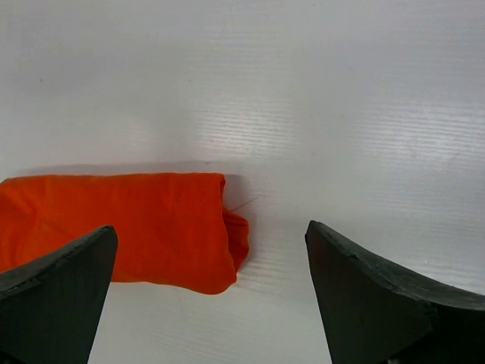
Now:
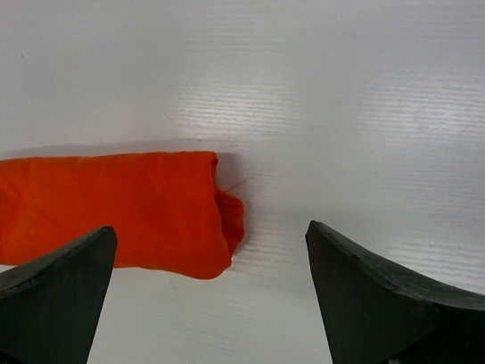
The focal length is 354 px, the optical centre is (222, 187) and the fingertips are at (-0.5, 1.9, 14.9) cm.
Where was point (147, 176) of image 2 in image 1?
[158, 195]
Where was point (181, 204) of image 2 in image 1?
[190, 222]
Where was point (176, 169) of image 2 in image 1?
[185, 189]
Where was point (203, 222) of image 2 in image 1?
[211, 239]
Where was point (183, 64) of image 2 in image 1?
[193, 92]
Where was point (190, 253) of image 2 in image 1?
[197, 269]
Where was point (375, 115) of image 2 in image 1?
[372, 143]
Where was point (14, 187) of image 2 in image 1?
[30, 203]
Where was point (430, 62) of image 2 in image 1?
[421, 95]
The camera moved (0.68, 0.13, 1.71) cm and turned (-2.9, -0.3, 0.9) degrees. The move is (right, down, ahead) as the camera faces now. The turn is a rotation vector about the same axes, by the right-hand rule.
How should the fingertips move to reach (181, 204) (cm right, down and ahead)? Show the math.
In image 1: (190, 222)
Lens distortion: small, but the parallax is too slight for a reliable depth
Depth ≈ 24.2 cm
Right of the camera = (x − centre x) × depth / focal length = (181 − 222) × 24.2 / 354 = -2.8 cm
Down from the camera = (y − centre y) × depth / focal length = (204 − 187) × 24.2 / 354 = 1.2 cm
Offset = (right, down, depth) − fingertips = (-2.8, 1.2, 24.2) − (-0.5, 1.9, 14.9) = (-2.3, -0.7, 9.3) cm
Between the fingers? no
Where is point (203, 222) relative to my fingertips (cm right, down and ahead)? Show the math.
In image 1: (211, 239)
Lens distortion: small
Corrected for the turn = (211, 239) rotated by (2.9, 0.3, -0.9) degrees = (214, 221)
Parallax in x = 214 − 203 = 11 px
Pixels from centre = 214 − 222 = -8 px
Depth = (focal length × move right − pixels from centre × move ahead) / parallax = (354 × 0.68 − (-8) × 1.71) / 11 = (240.72 − (-13.68)) / 11 = 254.4 / 11 = 23.1 cm
Right of the camera = (x − centre x) × depth / focal length = (203 − 222) × 23.1 / 354 = -1.2 cm
Down from the camera = (y − centre y) × depth / focal length = (222 − 187) × 23.1 / 354 = 2.3 cm
Offset = (right, down, depth) − fingertips = (-1.2, 2.3, 23.1) − (-0.5, 1.9, 14.9) = (-0.7, 0.4, 8.2) cm
Between the fingers? no
